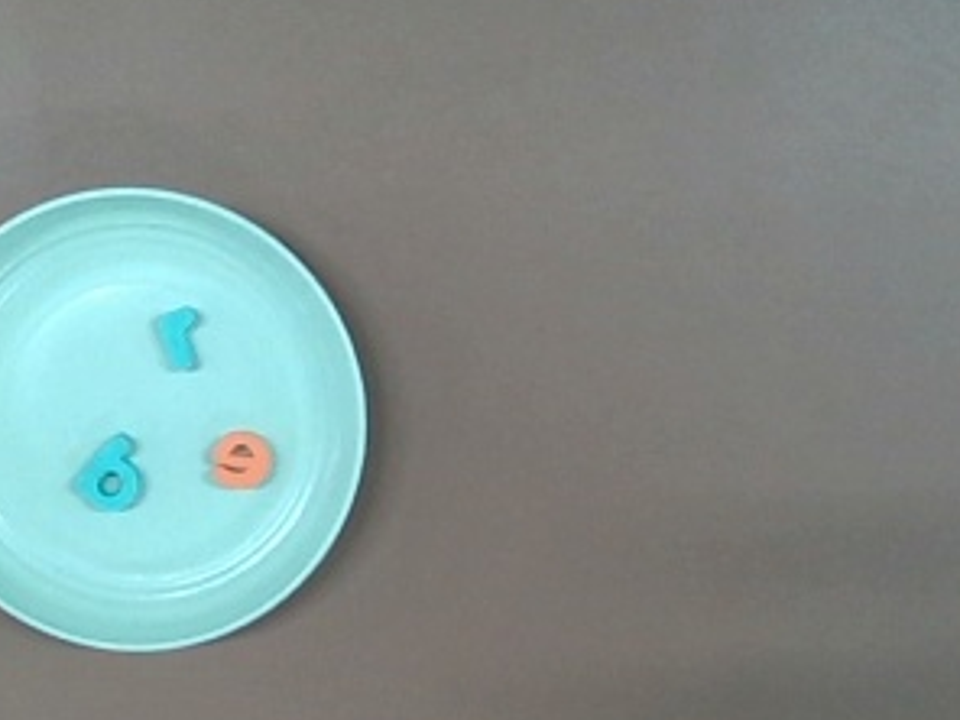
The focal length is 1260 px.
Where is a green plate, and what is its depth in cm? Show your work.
Location: (27, 325)
Endpoints: (132, 189), (132, 650)
Span in the image = 650 - 189 = 461 px
Real span ≈ 19.9 cm
Depth = focal length × real span / span in the image = 1260 × 19.9 / 461 = 54.4 cm
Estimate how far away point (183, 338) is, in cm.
54.6
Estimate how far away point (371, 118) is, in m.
0.535
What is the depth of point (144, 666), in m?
0.578
